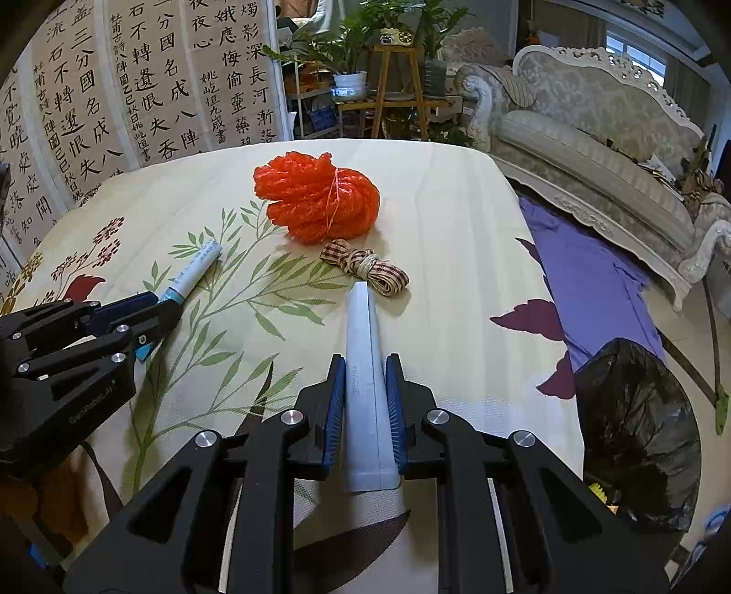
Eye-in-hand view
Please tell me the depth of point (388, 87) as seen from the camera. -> 41.0 in.
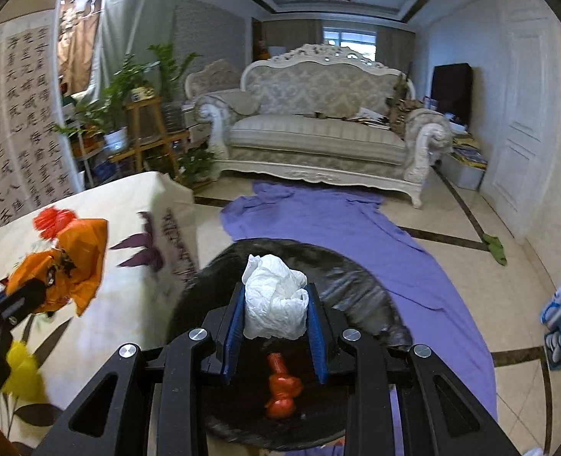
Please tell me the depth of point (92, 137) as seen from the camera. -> 45.3 in.
